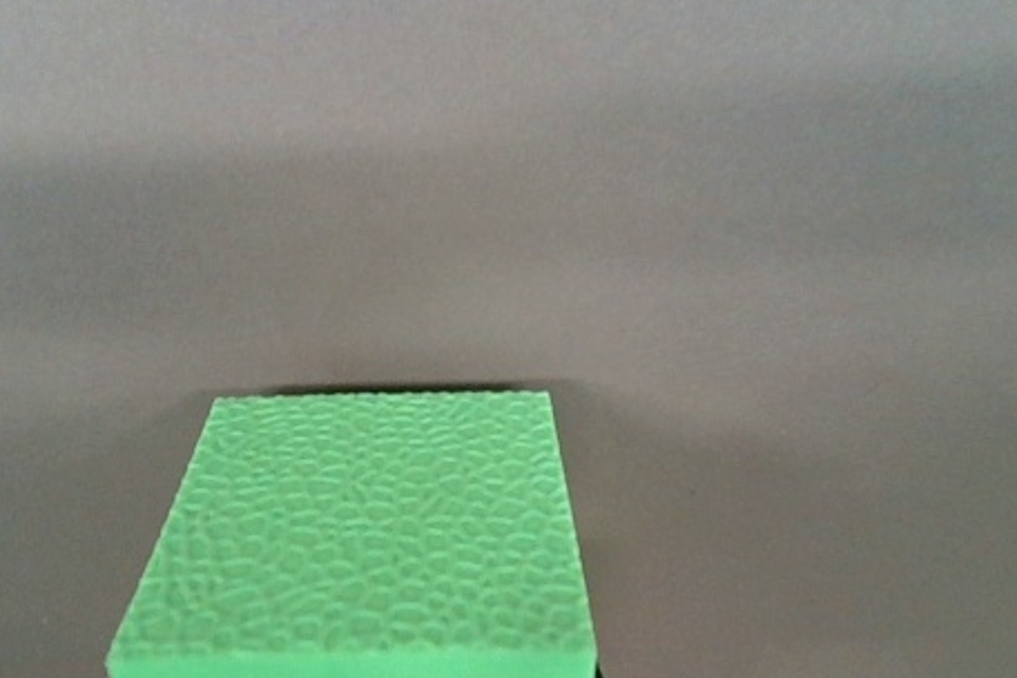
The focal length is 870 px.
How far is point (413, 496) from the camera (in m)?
0.13
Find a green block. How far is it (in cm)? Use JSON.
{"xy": [351, 663], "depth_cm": 10.1}
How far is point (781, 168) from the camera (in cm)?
15.3
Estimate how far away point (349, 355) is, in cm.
16.7
